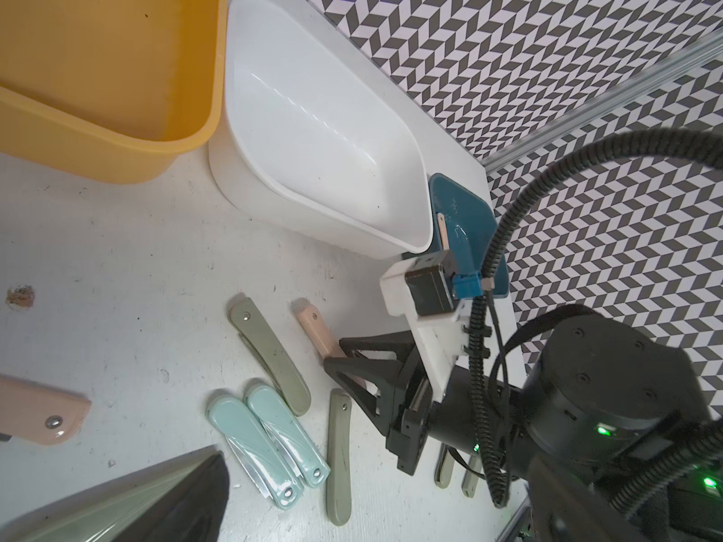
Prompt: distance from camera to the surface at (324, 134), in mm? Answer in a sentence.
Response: The surface at (324, 134) has a depth from the camera of 369mm.

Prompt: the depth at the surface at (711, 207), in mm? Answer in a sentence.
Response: Relative to the camera, the surface at (711, 207) sits at a depth of 570mm.

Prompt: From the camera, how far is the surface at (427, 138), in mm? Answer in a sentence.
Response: In this image, the depth of the surface at (427, 138) is roughly 604mm.

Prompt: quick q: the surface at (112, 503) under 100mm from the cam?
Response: no

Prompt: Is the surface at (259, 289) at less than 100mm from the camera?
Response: no

